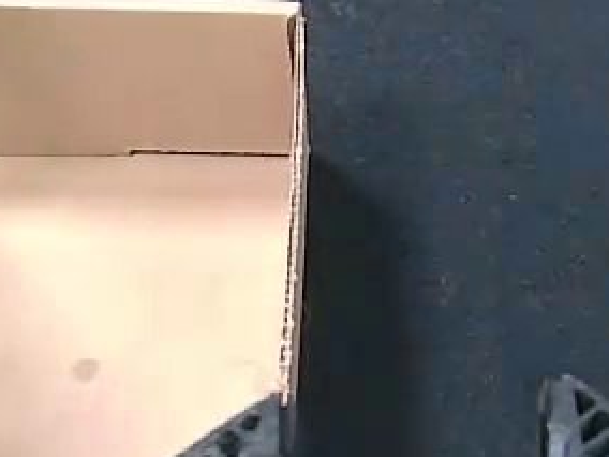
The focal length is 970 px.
**Question:** I need to know which is nearer the camera, the surface at 380,372 or the surface at 142,204.
**Answer:** The surface at 380,372.

**Question:** Which is nearest the camera out of the surface at 442,277 and the surface at 562,16?
**Answer:** The surface at 442,277.

**Question:** If you stretched a string from the surface at 562,16 straight to the surface at 142,204, how long would it be? Use inches.
**Answer:** 5.5 in.

**Question:** Estimate the distance between the camera and the surface at 429,69. Use inches.
**Answer:** 11.2 in.

**Question:** Depth reading at the surface at 565,213? Use inches.
**Answer:** 9.8 in.

**Question:** How far into the scene is the surface at 414,153, counting from the camera? Use inches.
**Answer:** 10.4 in.

